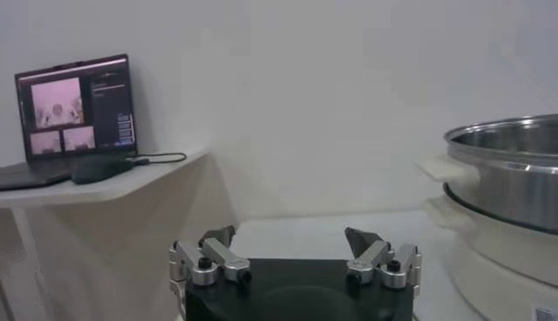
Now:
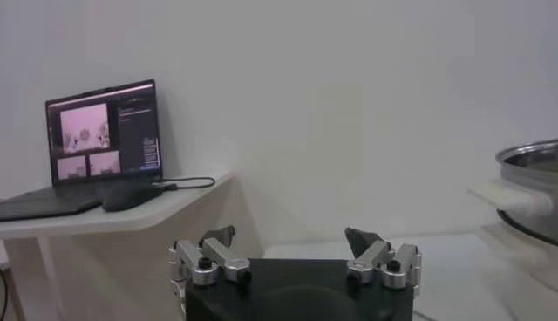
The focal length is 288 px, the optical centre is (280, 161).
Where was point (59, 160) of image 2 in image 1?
[32, 135]
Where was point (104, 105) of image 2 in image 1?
[76, 79]
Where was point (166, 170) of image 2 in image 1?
[140, 146]
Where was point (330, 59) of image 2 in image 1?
[303, 37]
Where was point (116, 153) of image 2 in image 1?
[90, 128]
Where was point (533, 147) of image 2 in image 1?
[479, 127]
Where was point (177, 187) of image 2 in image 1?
[149, 162]
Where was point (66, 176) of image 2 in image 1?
[40, 151]
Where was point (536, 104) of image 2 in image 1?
[497, 86]
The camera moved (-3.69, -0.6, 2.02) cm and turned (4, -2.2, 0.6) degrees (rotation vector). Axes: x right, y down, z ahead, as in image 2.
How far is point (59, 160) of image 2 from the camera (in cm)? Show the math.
Match in image 1: (32, 135)
Lens distortion: small
With the camera's turn undone = (32, 135) rotated by (-4, 2.2, -0.6) degrees = (51, 158)
Parallax in x = 51 − 59 = -8 px, too small to triangulate
Depth ≈ 77.2 cm
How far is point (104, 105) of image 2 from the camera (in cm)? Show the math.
Match in image 1: (76, 79)
Lens distortion: small
With the camera's turn undone = (76, 79) rotated by (-4, 2.2, -0.6) degrees = (95, 104)
Parallax in x = 95 − 104 = -9 px, too small to triangulate
Depth ≈ 73.9 cm
